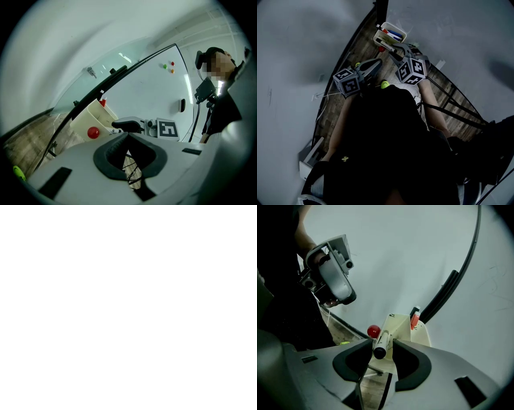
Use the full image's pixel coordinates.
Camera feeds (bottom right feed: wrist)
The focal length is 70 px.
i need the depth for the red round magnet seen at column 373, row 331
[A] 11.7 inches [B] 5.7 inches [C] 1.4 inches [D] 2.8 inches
[B] 5.7 inches

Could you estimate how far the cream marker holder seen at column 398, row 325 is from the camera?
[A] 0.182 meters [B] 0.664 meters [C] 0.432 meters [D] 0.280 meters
[A] 0.182 meters

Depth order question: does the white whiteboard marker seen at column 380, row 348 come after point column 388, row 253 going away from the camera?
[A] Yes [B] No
[B] No

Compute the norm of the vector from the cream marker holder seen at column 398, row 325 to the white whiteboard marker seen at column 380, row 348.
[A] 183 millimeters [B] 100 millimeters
[B] 100 millimeters

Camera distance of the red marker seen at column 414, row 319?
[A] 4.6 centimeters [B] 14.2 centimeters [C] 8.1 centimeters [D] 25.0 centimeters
[B] 14.2 centimeters

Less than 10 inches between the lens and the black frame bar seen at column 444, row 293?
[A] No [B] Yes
[B] Yes

